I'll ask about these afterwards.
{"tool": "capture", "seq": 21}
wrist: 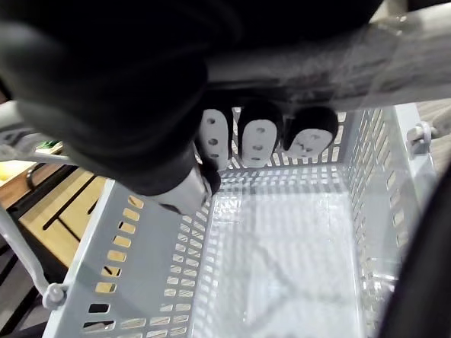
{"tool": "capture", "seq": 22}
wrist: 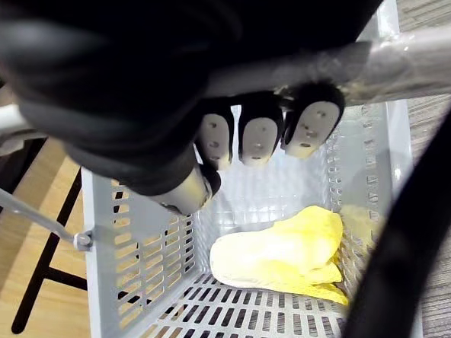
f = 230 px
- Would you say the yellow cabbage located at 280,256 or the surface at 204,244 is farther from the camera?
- the surface at 204,244
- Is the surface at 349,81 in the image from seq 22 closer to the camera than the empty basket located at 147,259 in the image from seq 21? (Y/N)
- Y
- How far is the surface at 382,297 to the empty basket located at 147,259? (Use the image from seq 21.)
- 24.2 centimetres
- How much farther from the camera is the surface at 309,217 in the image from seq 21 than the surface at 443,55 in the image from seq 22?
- 27.8 centimetres
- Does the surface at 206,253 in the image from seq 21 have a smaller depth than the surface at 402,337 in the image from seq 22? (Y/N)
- N
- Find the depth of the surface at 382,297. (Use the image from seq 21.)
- 23.1 centimetres
